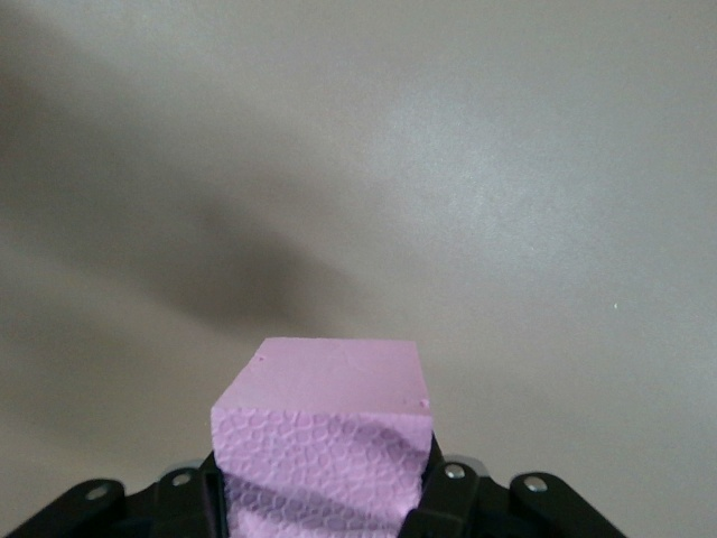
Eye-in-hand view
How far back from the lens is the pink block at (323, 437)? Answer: Looks like 11.2 cm.
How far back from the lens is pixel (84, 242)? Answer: Looks like 30.5 cm.
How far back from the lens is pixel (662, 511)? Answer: Looks like 35.0 cm.
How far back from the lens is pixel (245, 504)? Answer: Looks like 11.7 cm.
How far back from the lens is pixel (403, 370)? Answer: Looks like 14.2 cm.
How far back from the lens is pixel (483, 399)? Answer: Looks like 32.9 cm.
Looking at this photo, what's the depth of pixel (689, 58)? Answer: 27.5 cm, roughly.
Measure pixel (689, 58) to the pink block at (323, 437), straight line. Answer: The distance is about 32.7 cm.
